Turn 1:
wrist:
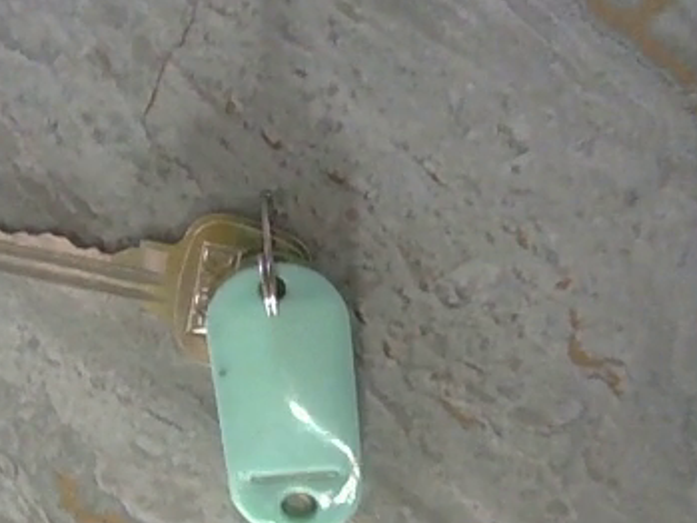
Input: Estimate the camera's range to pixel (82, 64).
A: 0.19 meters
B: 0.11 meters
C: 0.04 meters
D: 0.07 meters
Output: B
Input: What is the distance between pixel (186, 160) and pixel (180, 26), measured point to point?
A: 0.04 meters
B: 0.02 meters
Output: B
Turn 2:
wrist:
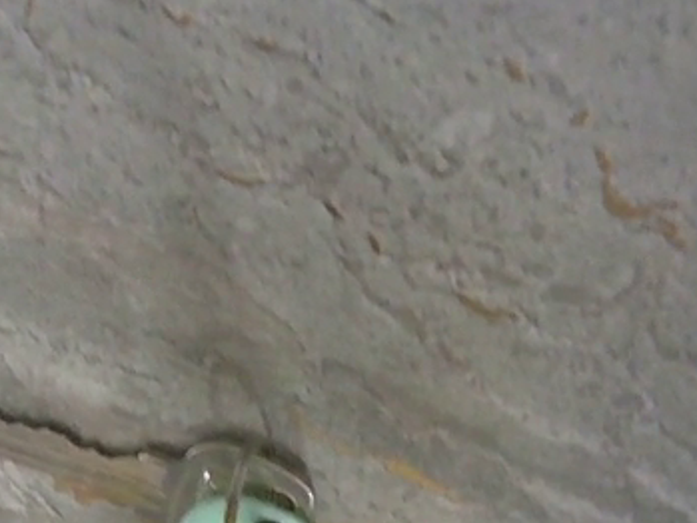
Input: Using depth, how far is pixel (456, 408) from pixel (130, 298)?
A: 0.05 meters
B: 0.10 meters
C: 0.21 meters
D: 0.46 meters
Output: A
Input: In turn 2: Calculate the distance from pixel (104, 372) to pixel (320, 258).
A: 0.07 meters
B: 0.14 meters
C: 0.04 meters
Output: C
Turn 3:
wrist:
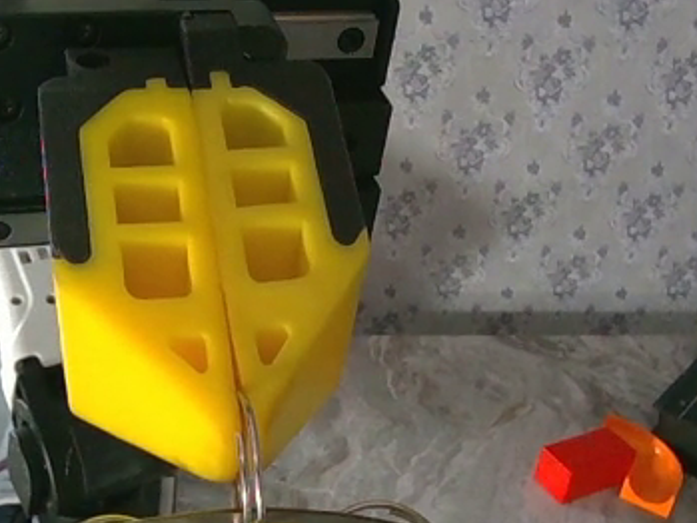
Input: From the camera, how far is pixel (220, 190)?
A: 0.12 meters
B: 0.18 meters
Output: A
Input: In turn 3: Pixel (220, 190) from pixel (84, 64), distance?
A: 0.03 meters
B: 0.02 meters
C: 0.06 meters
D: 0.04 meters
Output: D
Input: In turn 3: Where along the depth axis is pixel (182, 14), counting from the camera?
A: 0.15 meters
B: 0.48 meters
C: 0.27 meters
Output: A
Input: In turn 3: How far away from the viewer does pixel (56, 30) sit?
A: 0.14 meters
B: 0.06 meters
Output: A
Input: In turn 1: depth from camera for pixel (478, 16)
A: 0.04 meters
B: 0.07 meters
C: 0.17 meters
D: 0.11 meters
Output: D
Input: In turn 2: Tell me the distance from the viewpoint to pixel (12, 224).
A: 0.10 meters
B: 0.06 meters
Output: A
